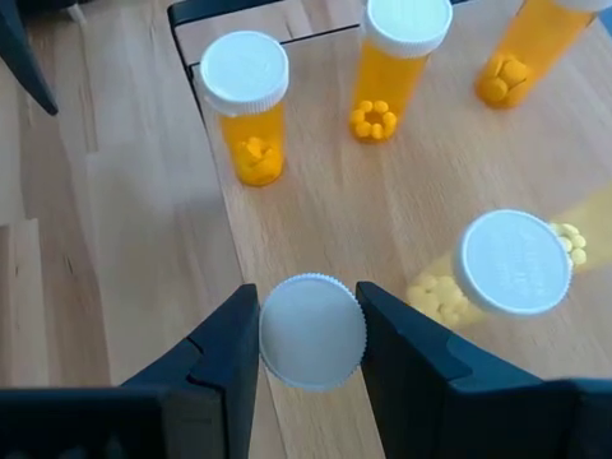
Straight-line range from the fingertips to the ribbed white cap near (313, 328): 0.6 in.
